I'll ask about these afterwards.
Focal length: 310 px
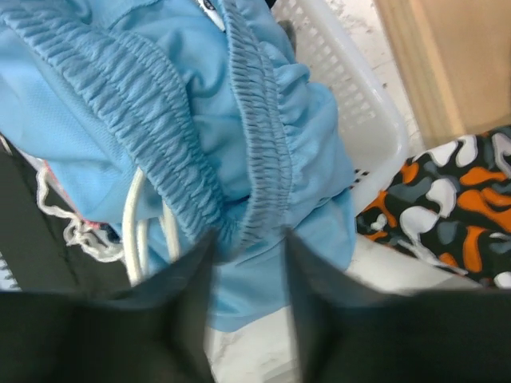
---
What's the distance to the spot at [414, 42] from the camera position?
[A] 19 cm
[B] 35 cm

B

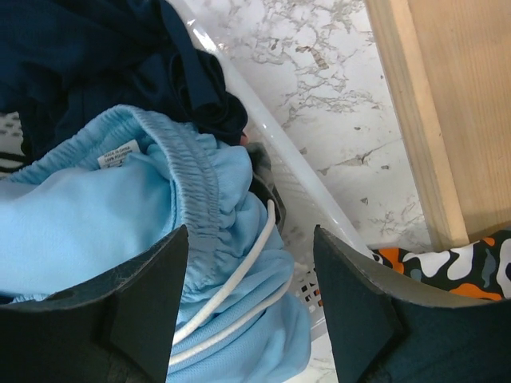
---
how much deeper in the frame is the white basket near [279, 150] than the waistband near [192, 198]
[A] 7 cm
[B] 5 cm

A

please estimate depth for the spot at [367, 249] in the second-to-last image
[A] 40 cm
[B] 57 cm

A

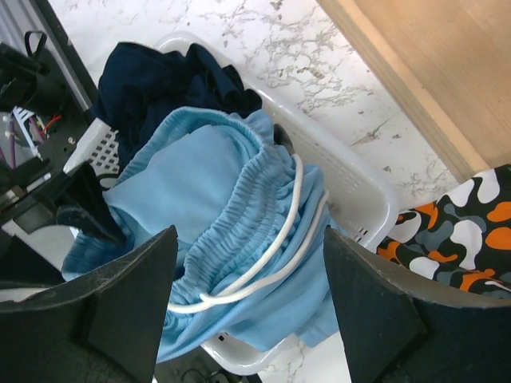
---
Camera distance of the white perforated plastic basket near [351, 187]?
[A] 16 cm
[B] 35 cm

B

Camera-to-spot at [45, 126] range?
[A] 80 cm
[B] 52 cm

B

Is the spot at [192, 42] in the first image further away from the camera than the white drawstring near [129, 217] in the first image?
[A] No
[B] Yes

B

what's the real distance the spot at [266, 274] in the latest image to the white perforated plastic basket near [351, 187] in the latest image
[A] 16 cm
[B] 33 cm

A

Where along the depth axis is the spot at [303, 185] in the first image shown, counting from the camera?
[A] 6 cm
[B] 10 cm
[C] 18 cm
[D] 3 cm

C

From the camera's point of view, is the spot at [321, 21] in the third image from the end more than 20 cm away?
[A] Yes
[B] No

A

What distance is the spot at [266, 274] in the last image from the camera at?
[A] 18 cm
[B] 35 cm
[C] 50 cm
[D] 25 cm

D

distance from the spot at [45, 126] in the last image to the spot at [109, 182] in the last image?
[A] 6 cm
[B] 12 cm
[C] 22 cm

C

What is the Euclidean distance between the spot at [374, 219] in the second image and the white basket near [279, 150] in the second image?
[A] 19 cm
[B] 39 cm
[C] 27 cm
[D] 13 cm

A

